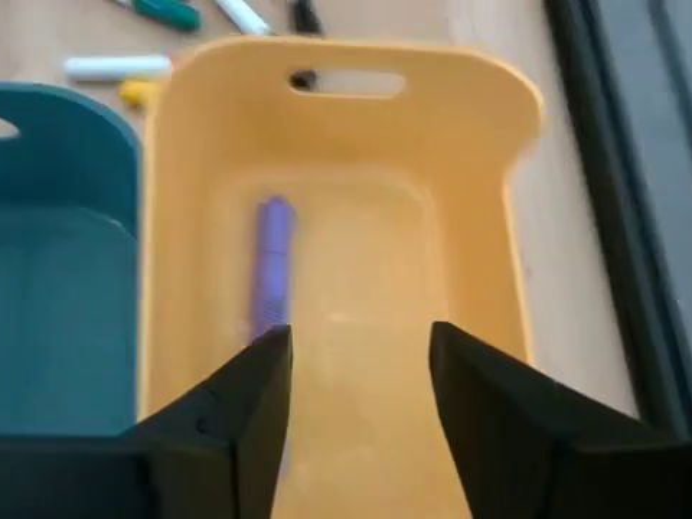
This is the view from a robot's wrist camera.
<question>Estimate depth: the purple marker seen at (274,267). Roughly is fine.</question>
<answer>21 centimetres.</answer>
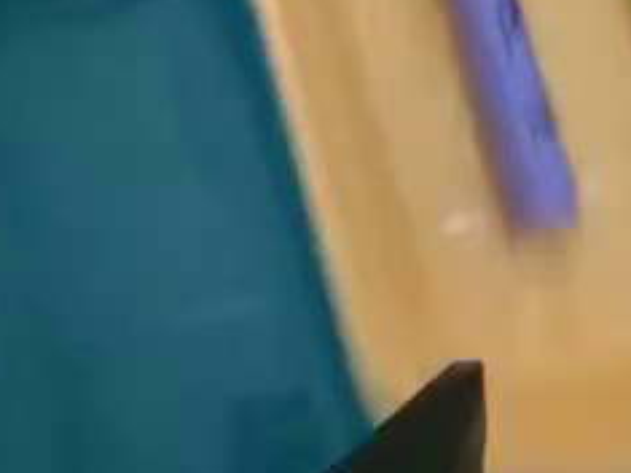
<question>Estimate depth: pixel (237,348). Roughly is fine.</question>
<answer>22 centimetres.</answer>
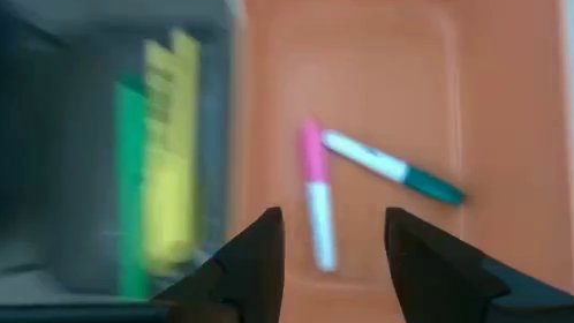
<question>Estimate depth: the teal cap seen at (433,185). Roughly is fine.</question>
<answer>21 centimetres.</answer>
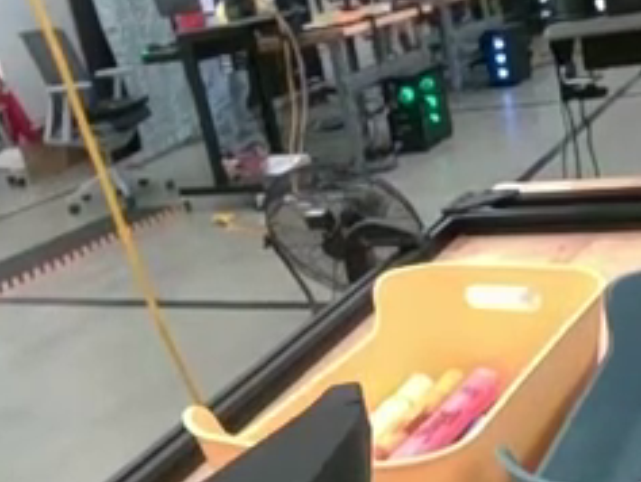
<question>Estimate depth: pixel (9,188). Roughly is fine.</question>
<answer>499 centimetres.</answer>
